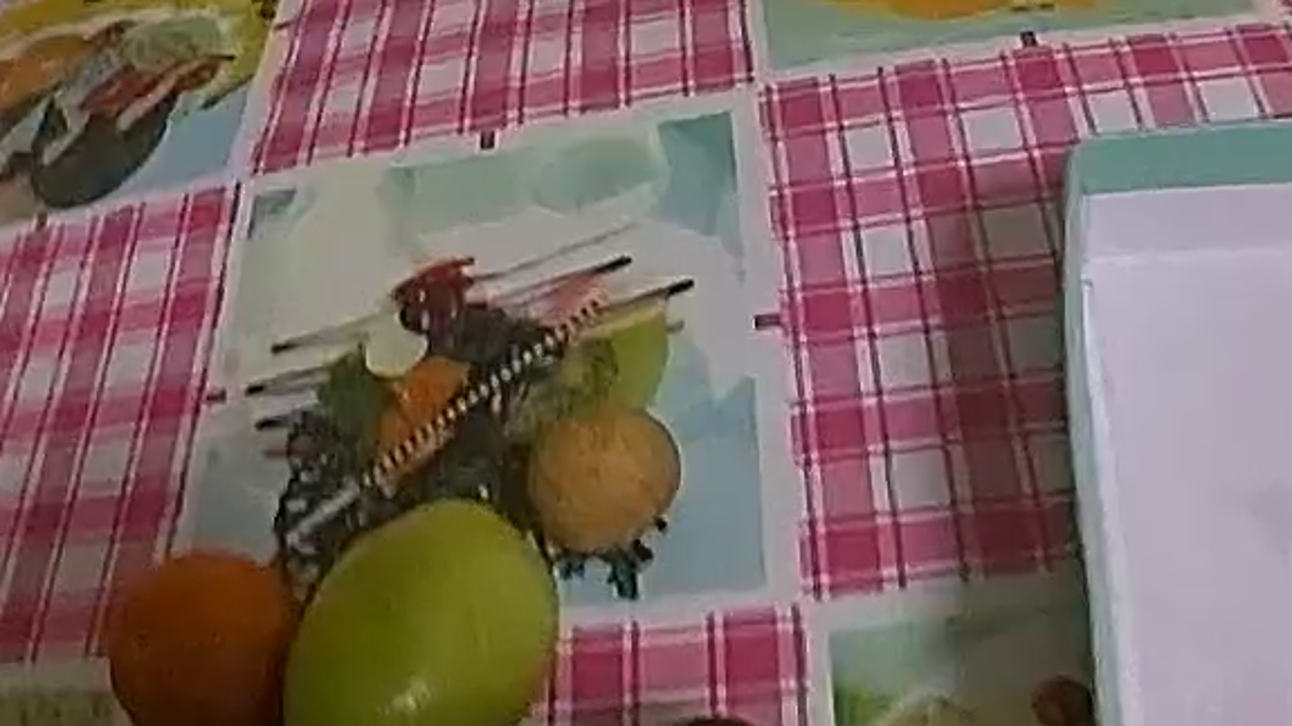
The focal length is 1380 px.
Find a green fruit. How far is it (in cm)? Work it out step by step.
Location: (428, 634)
Edges: (309, 606), (538, 692)
Span in pixels = sqrt((538 - 309)^2 + (692 - 606)^2) = 245 px
Actual span: about 3.7 cm
Depth = focal length * actual span / span in pixels = 1380 * 3.7 / 245 = 20.8 cm
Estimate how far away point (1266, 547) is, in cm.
20.8
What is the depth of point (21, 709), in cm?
24.8
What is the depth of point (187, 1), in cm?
38.1
